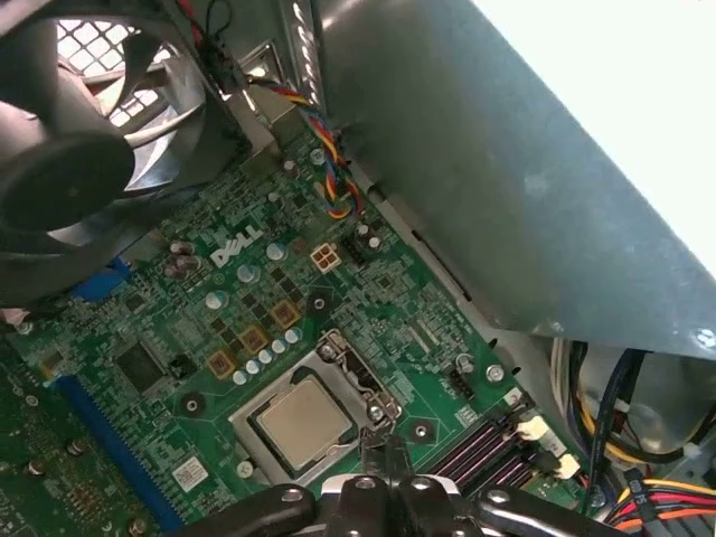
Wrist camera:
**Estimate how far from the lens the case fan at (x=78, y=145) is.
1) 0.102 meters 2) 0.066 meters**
1

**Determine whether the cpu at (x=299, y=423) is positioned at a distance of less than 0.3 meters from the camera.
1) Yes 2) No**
1

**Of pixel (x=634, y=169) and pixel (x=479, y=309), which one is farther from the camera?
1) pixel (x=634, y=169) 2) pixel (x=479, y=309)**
2

